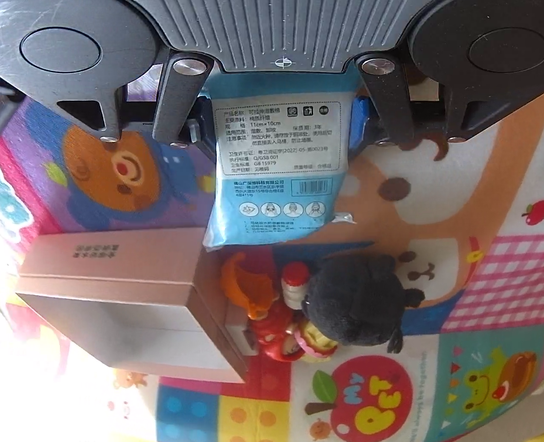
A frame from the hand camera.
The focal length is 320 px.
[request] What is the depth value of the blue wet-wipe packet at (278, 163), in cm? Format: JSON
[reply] {"answer_cm": 12.6}
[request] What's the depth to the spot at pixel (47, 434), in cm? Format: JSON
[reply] {"answer_cm": 39.7}
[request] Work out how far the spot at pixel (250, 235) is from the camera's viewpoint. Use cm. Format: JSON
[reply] {"answer_cm": 15.5}
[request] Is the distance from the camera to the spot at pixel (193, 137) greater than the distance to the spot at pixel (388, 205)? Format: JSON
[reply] {"answer": false}
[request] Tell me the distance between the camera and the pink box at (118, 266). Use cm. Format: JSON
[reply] {"answer_cm": 22.4}
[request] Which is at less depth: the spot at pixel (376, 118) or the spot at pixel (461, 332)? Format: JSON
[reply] {"answer": "spot at pixel (376, 118)"}
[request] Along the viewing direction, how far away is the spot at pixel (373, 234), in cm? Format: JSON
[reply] {"answer_cm": 24.0}
